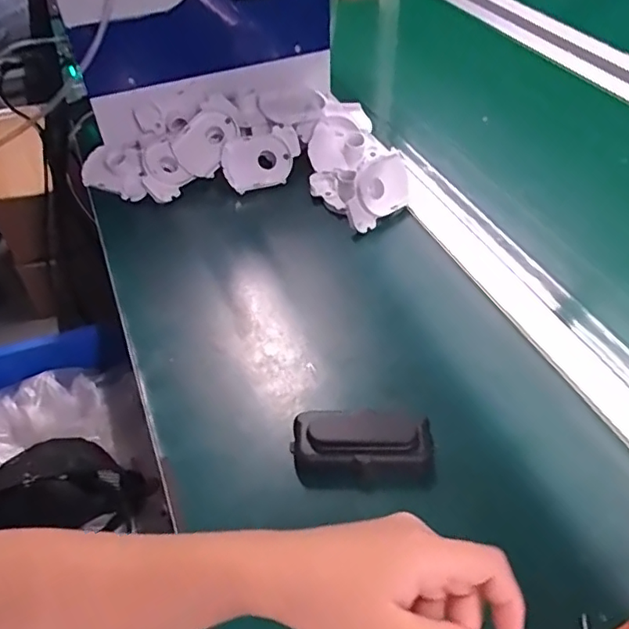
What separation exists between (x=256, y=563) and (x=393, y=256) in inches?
15.52

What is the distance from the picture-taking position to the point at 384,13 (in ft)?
4.302

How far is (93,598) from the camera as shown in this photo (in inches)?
11.54

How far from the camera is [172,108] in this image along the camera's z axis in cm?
69.1

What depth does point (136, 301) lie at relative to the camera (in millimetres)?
581

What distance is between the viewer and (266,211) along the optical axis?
2.233ft

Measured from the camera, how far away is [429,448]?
435 millimetres

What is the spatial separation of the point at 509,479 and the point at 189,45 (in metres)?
0.631

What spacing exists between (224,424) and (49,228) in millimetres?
965

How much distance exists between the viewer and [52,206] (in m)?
1.189

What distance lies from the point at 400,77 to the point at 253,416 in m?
1.154

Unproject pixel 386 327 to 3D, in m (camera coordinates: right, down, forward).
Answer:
(0.071, 0.013, 0.555)

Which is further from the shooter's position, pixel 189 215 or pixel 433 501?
pixel 189 215

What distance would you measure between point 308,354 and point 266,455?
10.4 centimetres

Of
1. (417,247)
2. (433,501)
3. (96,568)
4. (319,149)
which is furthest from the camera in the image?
(319,149)

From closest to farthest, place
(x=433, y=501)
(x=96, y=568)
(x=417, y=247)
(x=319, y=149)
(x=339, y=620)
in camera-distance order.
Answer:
(x=339, y=620), (x=96, y=568), (x=433, y=501), (x=417, y=247), (x=319, y=149)

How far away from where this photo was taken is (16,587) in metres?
0.291

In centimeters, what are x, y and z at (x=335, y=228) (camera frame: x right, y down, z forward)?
(2.4, -9.8, 64.3)

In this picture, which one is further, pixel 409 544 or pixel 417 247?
pixel 417 247

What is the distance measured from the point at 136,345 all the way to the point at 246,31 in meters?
0.496

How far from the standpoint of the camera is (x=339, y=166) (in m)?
0.675

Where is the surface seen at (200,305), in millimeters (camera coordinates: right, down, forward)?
(-117, -9, 584)
